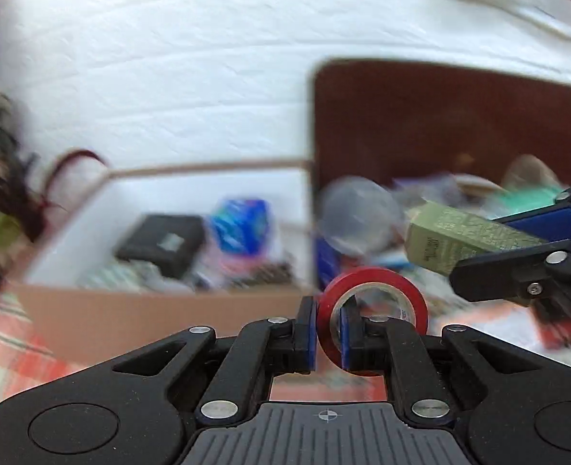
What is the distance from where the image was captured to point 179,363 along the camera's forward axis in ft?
0.262

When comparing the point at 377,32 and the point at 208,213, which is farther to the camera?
the point at 208,213

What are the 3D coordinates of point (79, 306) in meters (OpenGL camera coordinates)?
(-0.186, -0.067, -0.280)

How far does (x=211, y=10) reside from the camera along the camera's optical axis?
14.78 inches

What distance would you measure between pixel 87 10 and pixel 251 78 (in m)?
0.263

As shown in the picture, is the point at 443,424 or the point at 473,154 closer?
the point at 443,424

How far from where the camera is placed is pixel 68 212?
392mm

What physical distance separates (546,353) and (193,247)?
0.455 meters

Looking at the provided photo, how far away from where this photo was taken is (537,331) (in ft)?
0.974

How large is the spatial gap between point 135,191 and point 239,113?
0.198 metres

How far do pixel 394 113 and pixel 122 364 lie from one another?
0.425 meters

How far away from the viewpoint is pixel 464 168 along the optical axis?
44.8cm

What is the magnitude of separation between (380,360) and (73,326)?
0.315 meters

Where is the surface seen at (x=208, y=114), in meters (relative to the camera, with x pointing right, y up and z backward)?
(-0.105, 0.154, -0.452)

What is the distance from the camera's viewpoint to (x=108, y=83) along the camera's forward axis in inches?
16.87

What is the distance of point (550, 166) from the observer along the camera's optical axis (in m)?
0.426

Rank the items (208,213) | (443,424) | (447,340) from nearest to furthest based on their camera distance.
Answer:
(443,424) < (447,340) < (208,213)

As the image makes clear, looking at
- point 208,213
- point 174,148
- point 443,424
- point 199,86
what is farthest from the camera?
point 208,213

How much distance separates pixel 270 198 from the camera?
0.507 m

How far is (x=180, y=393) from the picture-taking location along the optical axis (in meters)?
0.073

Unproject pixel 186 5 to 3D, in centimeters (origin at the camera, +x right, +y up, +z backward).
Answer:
(-13.2, 27.8, -37.2)

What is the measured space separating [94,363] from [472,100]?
54.8cm
